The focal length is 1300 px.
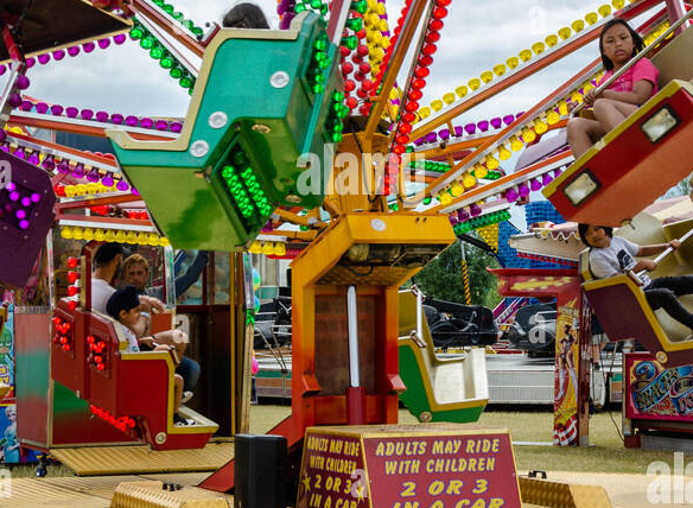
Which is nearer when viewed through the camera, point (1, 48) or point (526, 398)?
point (1, 48)

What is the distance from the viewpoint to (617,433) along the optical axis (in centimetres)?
1869

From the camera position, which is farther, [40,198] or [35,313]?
[35,313]

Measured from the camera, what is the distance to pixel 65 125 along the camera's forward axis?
7.58 metres

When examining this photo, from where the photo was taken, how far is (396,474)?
677cm

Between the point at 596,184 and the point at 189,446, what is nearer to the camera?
the point at 596,184

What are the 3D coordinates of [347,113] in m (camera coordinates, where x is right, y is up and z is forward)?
(0.00, 0.77, 7.12)

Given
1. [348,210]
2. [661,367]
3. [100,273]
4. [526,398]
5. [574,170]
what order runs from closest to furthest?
1. [574,170]
2. [348,210]
3. [100,273]
4. [661,367]
5. [526,398]

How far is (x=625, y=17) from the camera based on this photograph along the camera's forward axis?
6.95 metres

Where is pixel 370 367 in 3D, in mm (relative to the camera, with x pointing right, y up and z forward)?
(146, -675, 7730)

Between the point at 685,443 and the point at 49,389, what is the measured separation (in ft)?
28.6

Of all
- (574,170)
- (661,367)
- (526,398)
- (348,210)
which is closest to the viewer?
(574,170)

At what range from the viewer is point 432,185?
7.67 metres

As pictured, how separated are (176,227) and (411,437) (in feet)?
5.77

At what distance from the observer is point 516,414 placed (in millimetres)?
23661

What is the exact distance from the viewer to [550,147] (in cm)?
765

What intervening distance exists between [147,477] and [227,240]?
4.20 meters

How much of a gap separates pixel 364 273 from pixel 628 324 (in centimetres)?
152

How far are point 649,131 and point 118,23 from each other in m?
3.44

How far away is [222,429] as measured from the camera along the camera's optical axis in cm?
1304

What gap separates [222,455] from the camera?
10.9 meters

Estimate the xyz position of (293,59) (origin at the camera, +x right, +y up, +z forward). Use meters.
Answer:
(-0.24, 0.89, 5.91)

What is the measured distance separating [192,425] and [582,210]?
18.8ft
